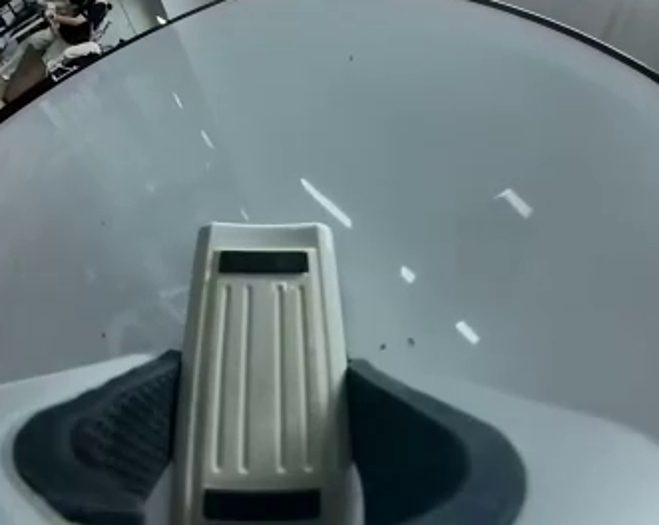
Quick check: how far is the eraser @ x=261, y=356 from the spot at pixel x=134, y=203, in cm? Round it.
15 centimeters
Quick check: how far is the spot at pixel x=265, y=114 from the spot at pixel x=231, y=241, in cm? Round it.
15 centimeters
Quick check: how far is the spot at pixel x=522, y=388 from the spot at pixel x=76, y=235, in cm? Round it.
26 centimeters
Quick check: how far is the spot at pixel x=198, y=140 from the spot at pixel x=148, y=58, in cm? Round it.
26 centimeters
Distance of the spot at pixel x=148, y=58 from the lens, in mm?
302 millimeters
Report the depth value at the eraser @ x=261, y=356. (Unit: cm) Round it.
9 centimeters
